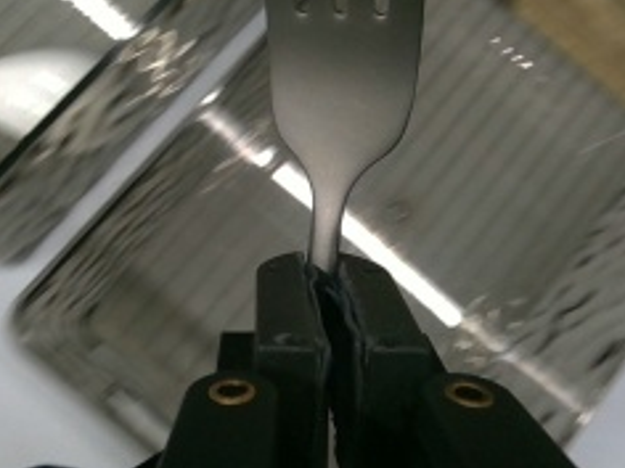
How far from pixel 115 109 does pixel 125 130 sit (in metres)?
0.024

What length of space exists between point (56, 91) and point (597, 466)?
281 mm

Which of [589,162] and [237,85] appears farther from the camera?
[589,162]

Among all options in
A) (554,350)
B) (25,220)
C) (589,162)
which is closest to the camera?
(25,220)

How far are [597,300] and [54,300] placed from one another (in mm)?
194

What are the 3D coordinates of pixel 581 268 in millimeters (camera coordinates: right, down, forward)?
(113, 15, 253)

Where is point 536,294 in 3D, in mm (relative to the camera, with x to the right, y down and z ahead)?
(98, 27, 262)

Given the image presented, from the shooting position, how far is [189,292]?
23.8cm

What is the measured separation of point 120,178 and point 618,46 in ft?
0.754

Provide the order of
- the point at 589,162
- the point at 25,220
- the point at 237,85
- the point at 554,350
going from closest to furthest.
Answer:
the point at 25,220, the point at 554,350, the point at 237,85, the point at 589,162

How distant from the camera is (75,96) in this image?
16.9 centimetres

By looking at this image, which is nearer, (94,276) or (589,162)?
(94,276)

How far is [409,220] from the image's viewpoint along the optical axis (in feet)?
0.848

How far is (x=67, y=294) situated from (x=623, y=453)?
24.1cm

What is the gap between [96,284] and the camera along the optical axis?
21.2cm

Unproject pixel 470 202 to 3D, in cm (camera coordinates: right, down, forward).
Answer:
(6.9, -1.4, 26.4)

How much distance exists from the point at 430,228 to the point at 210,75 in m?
0.118

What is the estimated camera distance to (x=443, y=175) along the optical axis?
0.264 metres

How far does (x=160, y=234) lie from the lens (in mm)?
239

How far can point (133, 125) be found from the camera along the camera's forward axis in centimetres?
23.0

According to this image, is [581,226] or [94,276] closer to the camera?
[94,276]

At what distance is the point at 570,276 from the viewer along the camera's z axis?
25.5 cm

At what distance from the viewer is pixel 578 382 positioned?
19.6 centimetres
